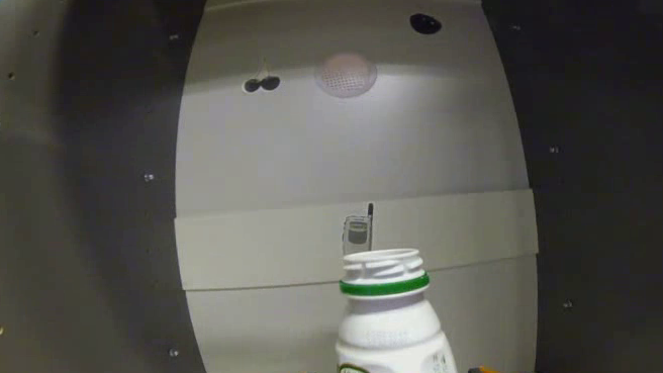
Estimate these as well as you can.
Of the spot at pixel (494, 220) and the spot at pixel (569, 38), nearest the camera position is the spot at pixel (569, 38).
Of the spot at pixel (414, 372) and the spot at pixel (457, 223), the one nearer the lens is the spot at pixel (414, 372).
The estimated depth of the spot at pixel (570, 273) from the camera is 0.225 m.
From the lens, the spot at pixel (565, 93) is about 0.223 m away.
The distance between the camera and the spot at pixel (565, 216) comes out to 0.237 m.
